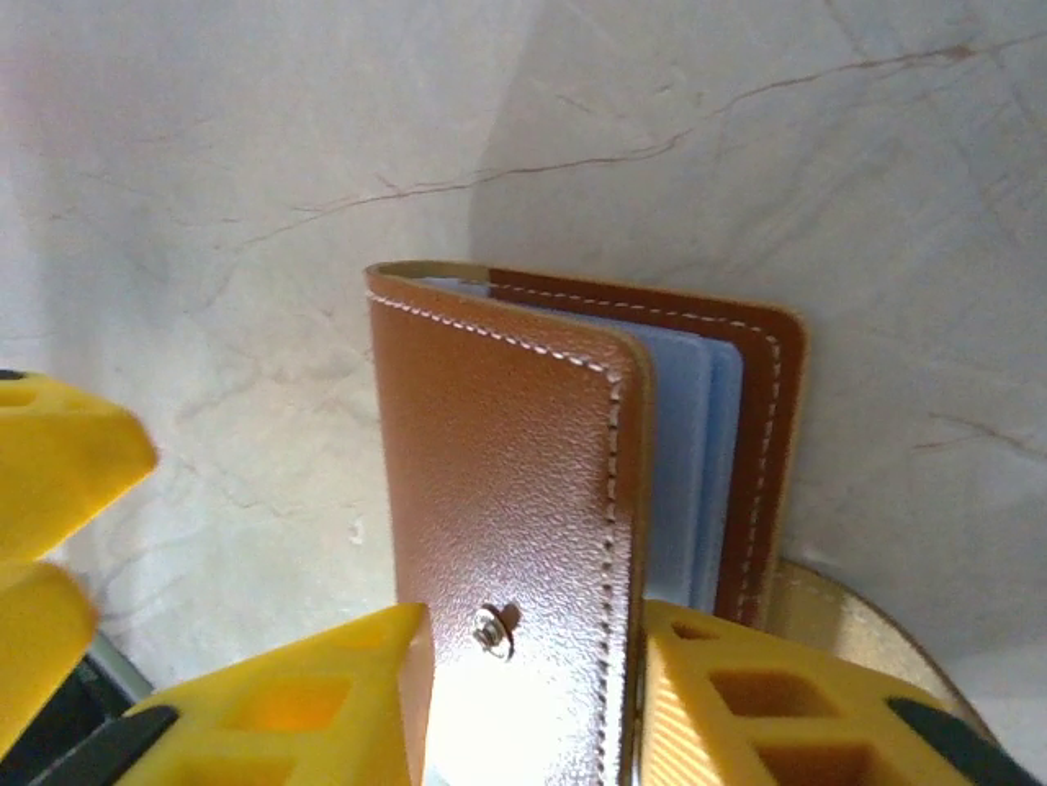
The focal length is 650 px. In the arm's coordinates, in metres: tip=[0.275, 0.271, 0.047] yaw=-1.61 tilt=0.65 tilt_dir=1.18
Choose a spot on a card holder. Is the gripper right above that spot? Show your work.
Card holder: at (507, 492)
Spot straight below the gripper: (538, 627)
Offset right in the image ≈ -0.007 m
Offset up in the image ≈ 0.020 m
Image right, in the arm's axes = (cos(yaw), sin(yaw)) = (cos(-1.61), sin(-1.61)) = (-0.039, -0.999)
Image up, in the arm's axes = (-sin(yaw), cos(yaw)) = (0.999, -0.039)
Move = offset right × image right + offset up × image up = -0.007 × (-0.039, -0.999) + 0.020 × (0.999, -0.039) = (0.020, 0.006) m
Target = tip + move = (0.275, 0.271) + (0.020, 0.006) = (0.295, 0.277) m
Distance to move = √(0.020² + 0.006²) = 0.021 m
Lined up (within 0.02 m)? 0.021 ≥ 0.02, so no
